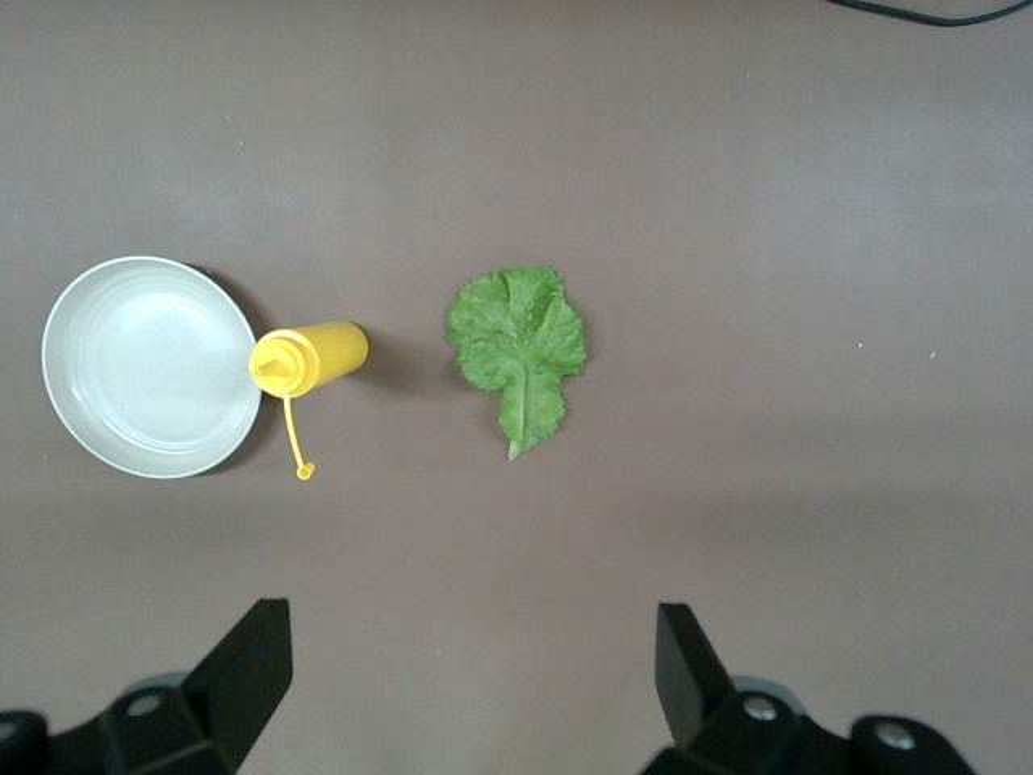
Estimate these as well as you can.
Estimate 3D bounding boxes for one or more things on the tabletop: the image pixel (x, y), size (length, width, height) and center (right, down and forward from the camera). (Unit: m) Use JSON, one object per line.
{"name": "yellow squeeze bottle", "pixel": [288, 365], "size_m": [0.096, 0.043, 0.155], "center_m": [-0.141, -0.004, 0.492]}
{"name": "green lettuce leaf", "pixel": [514, 333], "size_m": [0.150, 0.109, 0.022], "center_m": [0.008, -0.029, 0.549]}

